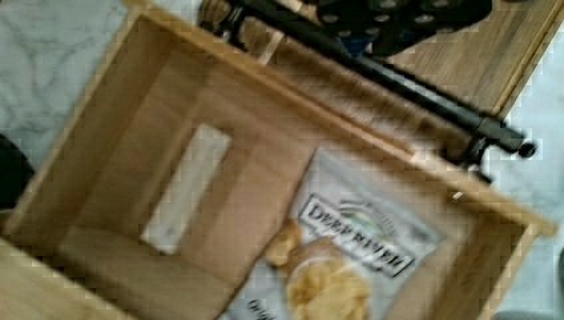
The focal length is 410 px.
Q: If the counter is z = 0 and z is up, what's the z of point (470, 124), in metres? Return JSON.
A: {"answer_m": 0.086}
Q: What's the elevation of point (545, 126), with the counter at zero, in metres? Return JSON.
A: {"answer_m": 0.000}
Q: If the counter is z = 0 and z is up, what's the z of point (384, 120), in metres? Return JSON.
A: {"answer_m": 0.019}
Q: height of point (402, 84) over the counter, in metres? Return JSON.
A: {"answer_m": 0.085}
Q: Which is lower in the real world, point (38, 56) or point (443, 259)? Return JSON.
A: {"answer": "point (38, 56)"}
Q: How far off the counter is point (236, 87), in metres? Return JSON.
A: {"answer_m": 0.029}
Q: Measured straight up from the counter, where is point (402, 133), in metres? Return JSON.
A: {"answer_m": 0.019}
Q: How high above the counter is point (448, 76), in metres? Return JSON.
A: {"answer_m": 0.017}
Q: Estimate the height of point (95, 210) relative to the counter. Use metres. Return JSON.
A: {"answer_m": 0.031}
